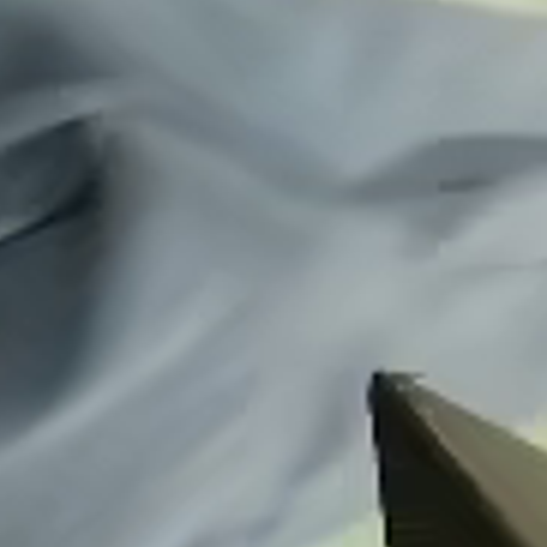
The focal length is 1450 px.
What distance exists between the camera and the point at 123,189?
28.7cm

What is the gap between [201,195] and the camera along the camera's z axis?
1.037ft

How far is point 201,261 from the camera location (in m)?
0.33

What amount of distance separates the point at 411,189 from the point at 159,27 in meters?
0.14

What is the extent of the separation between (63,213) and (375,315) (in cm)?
17.2

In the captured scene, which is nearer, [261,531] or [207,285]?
[207,285]

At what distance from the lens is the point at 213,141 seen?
1.003ft

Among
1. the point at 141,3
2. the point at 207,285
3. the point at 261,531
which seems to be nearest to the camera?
the point at 141,3

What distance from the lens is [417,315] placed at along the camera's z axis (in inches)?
17.93

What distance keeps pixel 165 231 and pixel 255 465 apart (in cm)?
11.8

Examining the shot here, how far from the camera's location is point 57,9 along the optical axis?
0.24 m

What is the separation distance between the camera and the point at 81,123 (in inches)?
10.37

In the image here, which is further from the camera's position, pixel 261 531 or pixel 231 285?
pixel 261 531

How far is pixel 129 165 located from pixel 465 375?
257 millimetres

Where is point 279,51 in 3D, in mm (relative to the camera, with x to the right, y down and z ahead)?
(1, -48, 312)

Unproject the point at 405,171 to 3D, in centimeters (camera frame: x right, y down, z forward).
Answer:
(3.5, -2.7, 39.0)

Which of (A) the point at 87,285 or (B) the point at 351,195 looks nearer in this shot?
(A) the point at 87,285

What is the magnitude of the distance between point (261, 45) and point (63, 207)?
62mm

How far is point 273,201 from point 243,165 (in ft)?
0.07

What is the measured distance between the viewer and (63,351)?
299 mm

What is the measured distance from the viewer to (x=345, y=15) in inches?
12.69

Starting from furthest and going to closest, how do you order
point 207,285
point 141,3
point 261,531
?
point 261,531 > point 207,285 > point 141,3

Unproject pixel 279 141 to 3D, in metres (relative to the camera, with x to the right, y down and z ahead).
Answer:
(0.001, -0.030, 0.327)
